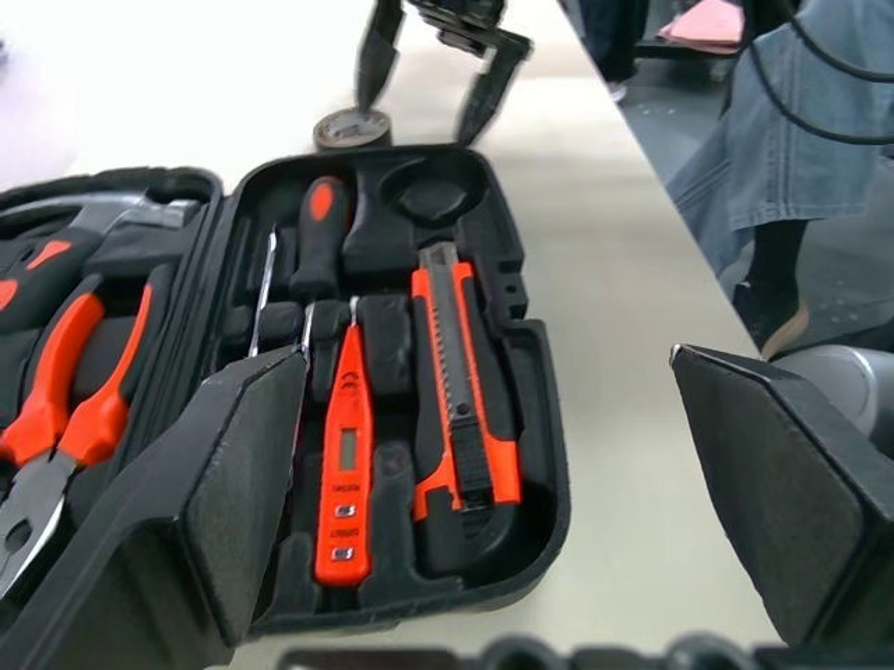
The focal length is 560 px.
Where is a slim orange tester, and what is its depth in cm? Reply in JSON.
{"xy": [344, 476], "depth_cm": 18.6}
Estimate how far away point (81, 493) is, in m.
0.18
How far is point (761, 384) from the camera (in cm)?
7.6
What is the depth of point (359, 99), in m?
0.35
